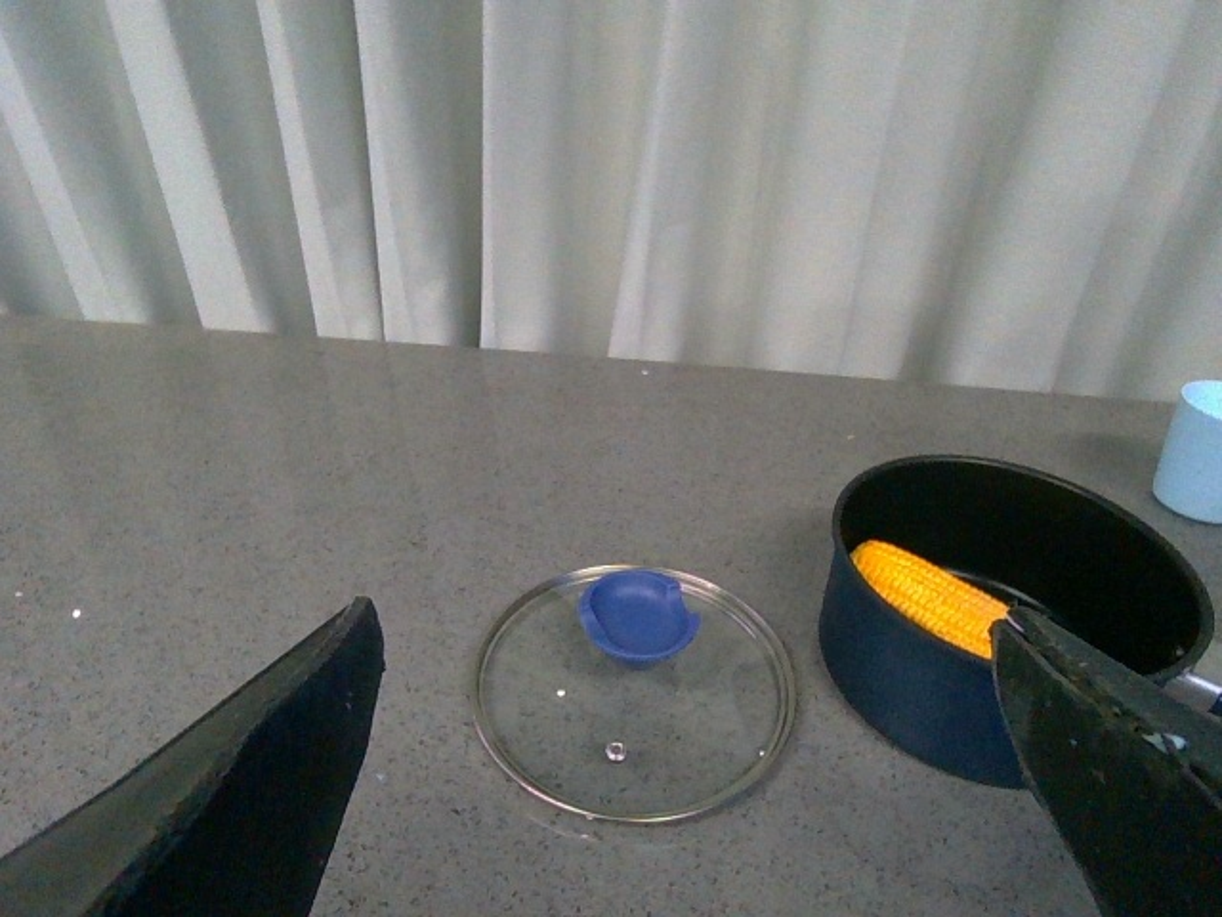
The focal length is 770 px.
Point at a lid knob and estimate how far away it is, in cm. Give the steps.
Position in the image: (634, 616)
Endpoints: (594, 642), (681, 589)
Apparent span = √((681 − 594)² + (642 − 589)²) = 102 px
True span ≈ 5.1 cm
Depth = focal length × true span / apparent span = 770 × 5.1 / 102 = 38.5 cm
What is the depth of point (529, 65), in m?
0.60
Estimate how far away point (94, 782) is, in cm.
34.8
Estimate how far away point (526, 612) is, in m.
0.45
